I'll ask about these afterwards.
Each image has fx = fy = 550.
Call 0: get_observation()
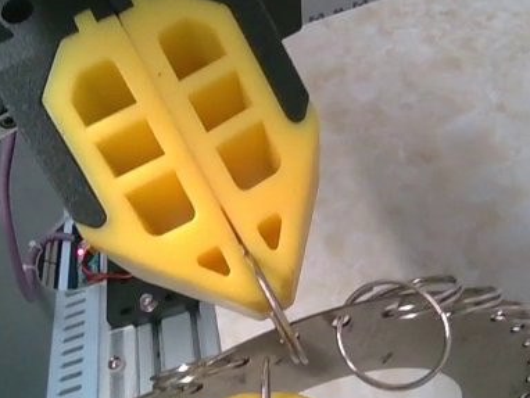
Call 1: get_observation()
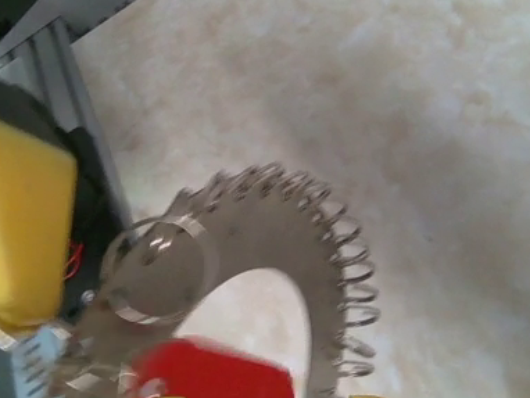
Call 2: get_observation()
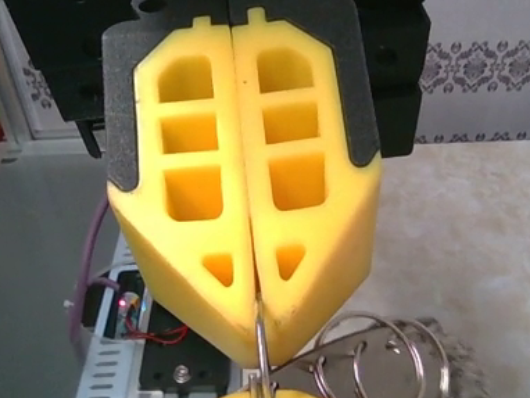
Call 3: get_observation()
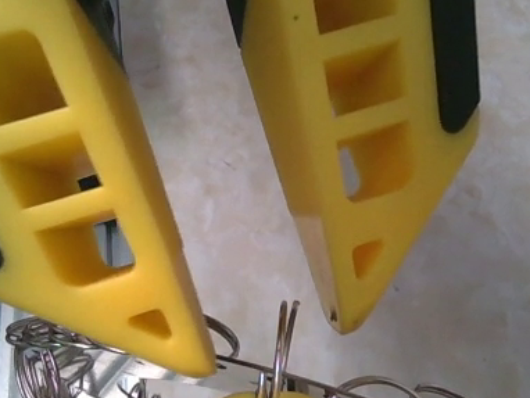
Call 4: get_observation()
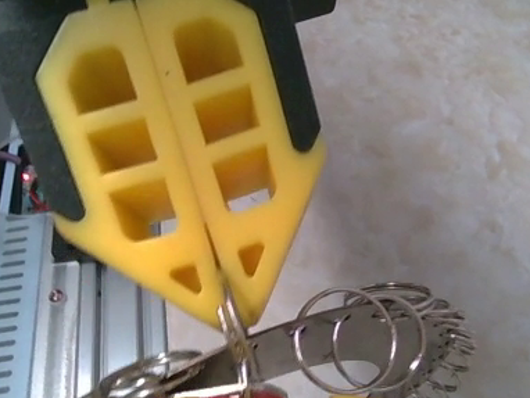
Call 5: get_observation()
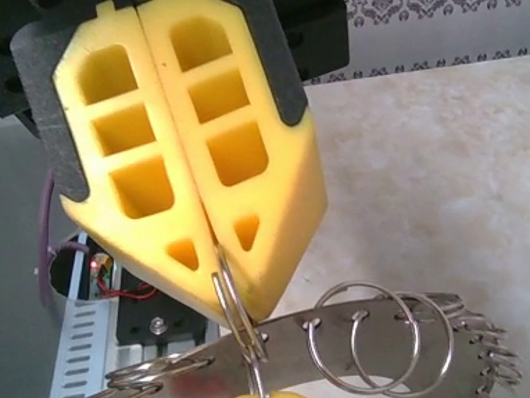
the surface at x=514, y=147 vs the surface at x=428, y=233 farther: the surface at x=514, y=147
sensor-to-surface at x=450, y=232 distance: 48.7 cm
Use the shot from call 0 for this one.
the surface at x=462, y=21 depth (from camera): 56.9 cm
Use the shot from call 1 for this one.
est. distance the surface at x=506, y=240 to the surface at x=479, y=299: 4.1 cm
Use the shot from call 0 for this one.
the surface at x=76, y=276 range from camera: 45.5 cm
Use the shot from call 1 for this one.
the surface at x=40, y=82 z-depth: 59.7 cm
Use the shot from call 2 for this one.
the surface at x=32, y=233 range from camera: 57.7 cm
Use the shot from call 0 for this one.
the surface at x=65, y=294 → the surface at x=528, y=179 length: 37.2 cm
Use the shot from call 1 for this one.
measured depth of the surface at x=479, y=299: 30.5 cm
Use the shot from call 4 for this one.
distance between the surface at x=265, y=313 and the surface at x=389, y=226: 12.4 cm
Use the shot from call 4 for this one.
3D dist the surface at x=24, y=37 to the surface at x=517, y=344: 37.2 cm
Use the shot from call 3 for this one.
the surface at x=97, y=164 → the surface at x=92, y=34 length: 2.1 cm
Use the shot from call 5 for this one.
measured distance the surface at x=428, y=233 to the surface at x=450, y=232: 2.0 cm
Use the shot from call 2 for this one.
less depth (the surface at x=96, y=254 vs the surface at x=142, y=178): the surface at x=142, y=178
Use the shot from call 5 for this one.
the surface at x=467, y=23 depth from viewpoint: 73.8 cm
